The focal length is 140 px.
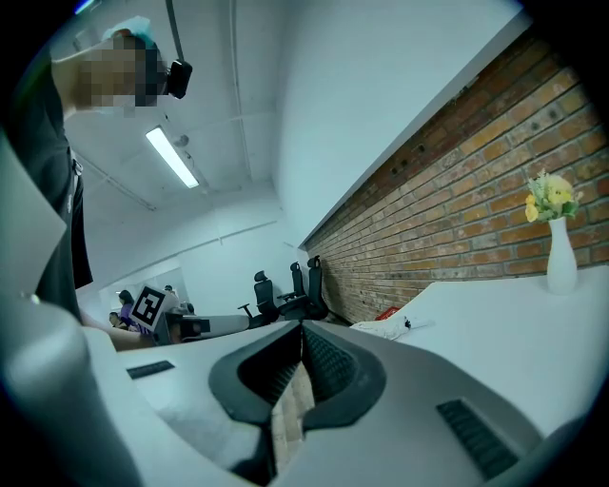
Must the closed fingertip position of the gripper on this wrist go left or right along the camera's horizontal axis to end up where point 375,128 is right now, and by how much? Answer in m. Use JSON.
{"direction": "right", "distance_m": 0.326}

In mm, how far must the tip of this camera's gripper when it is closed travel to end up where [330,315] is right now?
2594

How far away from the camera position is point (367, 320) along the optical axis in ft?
4.378

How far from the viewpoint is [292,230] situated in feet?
8.672

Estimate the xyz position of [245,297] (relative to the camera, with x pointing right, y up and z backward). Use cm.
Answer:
(-112.0, -96.7, -247.8)

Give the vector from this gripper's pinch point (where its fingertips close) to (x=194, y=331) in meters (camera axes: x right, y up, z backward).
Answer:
(-0.152, -0.071, -0.052)

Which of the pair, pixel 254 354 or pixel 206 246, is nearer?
pixel 254 354

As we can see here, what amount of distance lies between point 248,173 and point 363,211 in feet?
8.472

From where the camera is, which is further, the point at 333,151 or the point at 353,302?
the point at 353,302

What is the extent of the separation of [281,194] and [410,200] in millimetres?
2341

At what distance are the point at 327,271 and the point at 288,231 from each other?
4.009 feet

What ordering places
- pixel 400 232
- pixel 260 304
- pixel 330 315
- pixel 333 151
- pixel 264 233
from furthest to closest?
pixel 264 233 > pixel 330 315 > pixel 260 304 > pixel 333 151 > pixel 400 232

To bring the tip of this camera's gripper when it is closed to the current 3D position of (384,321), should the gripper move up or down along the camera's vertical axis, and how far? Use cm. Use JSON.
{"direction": "down", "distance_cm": 20.8}

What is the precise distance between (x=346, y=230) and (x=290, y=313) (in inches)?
57.72

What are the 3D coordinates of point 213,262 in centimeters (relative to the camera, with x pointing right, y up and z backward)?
(-175.9, -32.0, -248.2)

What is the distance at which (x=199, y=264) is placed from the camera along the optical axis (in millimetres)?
2419

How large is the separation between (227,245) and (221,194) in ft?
3.742

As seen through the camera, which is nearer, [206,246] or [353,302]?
[353,302]

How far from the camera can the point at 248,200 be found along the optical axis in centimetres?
280.0

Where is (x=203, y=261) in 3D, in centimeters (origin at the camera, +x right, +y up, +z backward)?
(-198.2, -30.5, -244.5)

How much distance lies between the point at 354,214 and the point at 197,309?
3108mm

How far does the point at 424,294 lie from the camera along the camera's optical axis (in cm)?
53.2

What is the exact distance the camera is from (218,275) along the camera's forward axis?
2458 millimetres

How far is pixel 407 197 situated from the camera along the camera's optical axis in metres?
0.632

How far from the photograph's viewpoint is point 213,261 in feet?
8.156

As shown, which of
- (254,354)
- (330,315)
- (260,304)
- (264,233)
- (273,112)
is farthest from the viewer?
(264,233)

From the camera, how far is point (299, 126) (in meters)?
1.122
